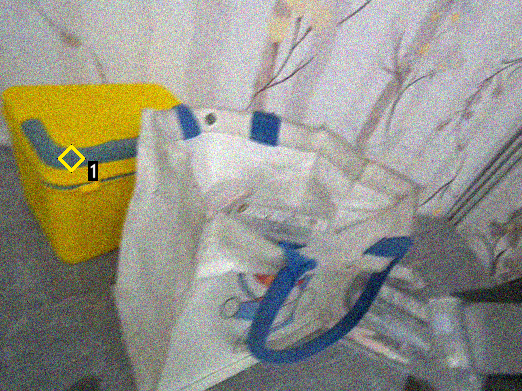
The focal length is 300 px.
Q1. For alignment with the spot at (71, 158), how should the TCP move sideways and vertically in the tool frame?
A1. 0.176 metres to the left and 0.006 metres up.

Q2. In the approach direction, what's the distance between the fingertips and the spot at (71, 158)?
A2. 0.225 metres.

